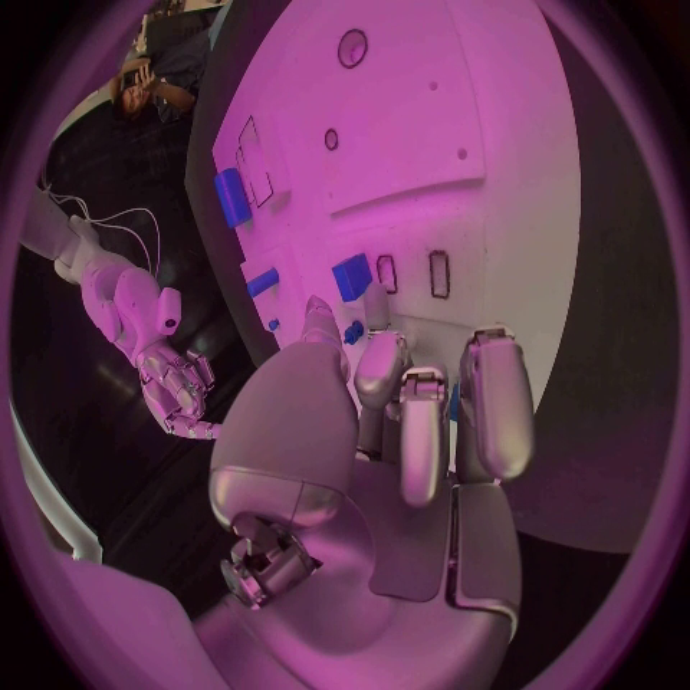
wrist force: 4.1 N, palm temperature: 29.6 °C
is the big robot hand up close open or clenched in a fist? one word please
open
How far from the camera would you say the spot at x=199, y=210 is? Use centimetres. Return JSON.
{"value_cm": 32.7}
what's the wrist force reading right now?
4.1 N
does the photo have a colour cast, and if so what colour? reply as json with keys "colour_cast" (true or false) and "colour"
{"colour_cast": true, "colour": "pink-purple"}
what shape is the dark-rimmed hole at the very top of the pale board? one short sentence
it's round.
